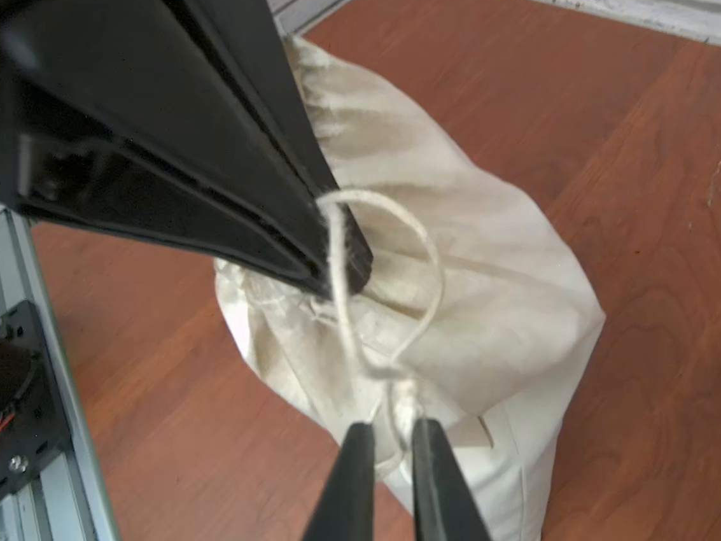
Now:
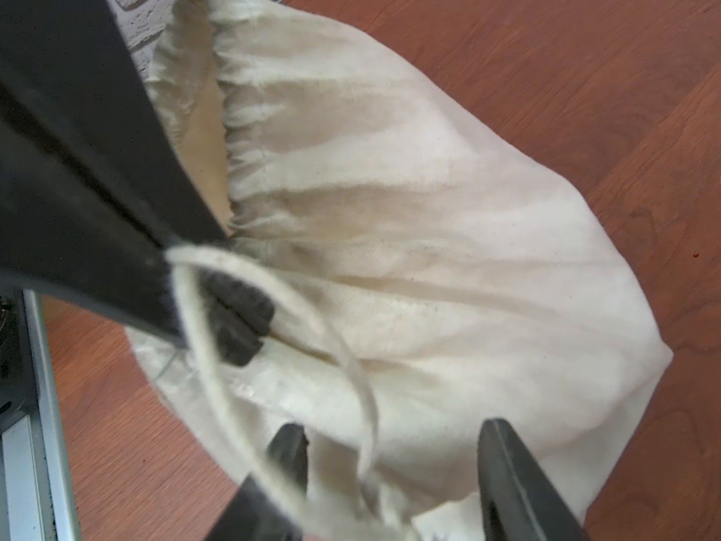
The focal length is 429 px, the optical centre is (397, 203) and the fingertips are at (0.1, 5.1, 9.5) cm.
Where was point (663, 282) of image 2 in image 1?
[613, 276]
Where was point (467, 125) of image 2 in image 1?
[458, 149]
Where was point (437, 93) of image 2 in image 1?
[436, 125]
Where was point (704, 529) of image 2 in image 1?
[656, 471]
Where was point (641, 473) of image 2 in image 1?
[604, 433]
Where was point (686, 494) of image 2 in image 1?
[641, 445]
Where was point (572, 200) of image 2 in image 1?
[532, 207]
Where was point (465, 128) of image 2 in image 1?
[458, 151]
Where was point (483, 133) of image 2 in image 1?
[466, 158]
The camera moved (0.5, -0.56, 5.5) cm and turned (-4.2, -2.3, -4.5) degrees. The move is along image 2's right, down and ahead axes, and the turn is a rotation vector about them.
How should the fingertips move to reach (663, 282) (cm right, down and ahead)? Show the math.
In image 1: (613, 276)
Lens distortion: small
Corrected for the turn = (613, 276) rotated by (4.2, 2.3, 4.5) degrees = (627, 263)
Parallax in x = 627 - 663 = -36 px
Pixels from centre = 627 - 397 = 230 px
Depth = (focal length * move right - pixels from centre * move ahead) / parallax = (429 * 0.5 - 230 * 5.5) / (-36) = (214.5 - 1265) / (-36) = -1050.5 / (-36) = 29.2 cm
Right of the camera ≈ 18.2 cm
Down from the camera ≈ 5.0 cm
From the fingertips = (right, down, depth) - fingertips = (18.2, 5.0, 29.2) - (0.1, 5.1, 9.5) = (18.1, -0.1, 19.7) cm
Would closing now pinch that exact spot? no
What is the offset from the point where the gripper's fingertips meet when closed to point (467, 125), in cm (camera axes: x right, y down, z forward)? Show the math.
In image 1: (458, 149)
Lens distortion: small, but non-square pixels can throw off triangulation
Estimated depth ≈ 13.4 cm
Right of the camera = (x - centre x) * depth / focal length = (467 - 397) * 13.4 / 429 = 2.2 cm
Down from the camera = (y - centre y) * depth / focal length = (125 - 203) * 13.4 / 429 = -2.4 cm
From the fingertips = (right, down, depth) - fingertips = (2.2, -2.4, 13.4) - (0.1, 5.1, 9.5) = (2.1, -7.5, 3.9) cm
Would closing now pinch that exact spot? no
